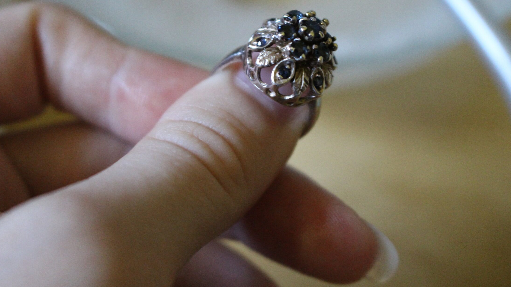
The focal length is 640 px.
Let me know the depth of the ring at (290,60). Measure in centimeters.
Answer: That's 11.7 cm.
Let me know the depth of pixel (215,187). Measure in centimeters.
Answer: That's 11.4 cm.
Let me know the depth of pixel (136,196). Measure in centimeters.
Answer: That's 10.3 cm.
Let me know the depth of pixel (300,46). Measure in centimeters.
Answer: That's 11.8 cm.
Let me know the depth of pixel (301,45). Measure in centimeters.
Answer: That's 11.8 cm.
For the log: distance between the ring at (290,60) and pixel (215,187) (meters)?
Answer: Around 0.026 m, point to point.
